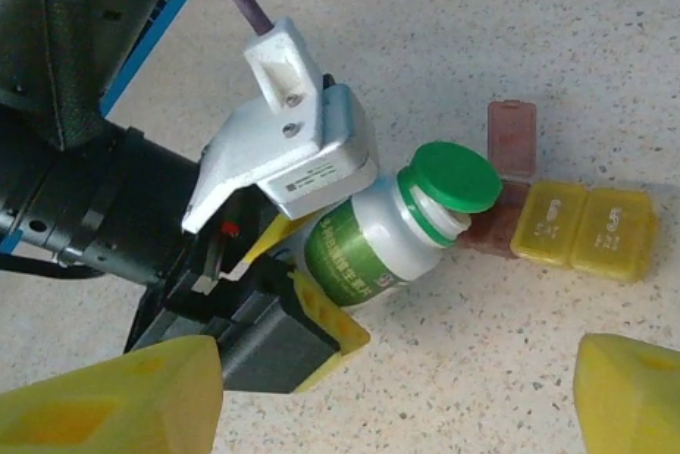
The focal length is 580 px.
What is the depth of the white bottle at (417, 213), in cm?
25.0
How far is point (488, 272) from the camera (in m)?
0.304
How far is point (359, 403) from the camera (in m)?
0.304
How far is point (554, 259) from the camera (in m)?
0.262
